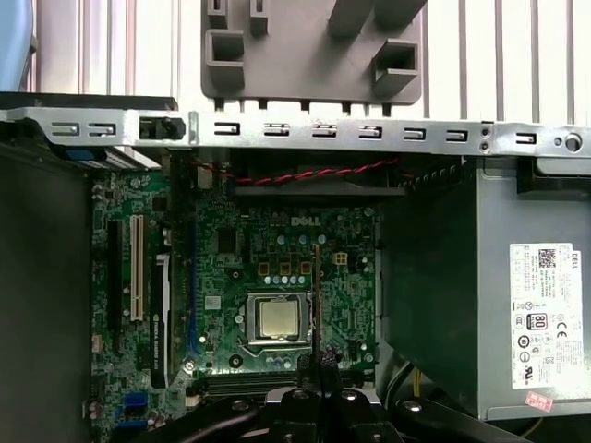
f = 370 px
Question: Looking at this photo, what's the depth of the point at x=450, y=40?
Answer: 35.9 cm.

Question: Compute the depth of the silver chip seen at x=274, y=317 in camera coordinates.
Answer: 31.6 cm.

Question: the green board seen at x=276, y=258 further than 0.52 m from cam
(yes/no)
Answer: No.

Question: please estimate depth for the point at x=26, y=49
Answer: 28.7 cm.

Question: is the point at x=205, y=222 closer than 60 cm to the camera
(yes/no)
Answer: Yes.

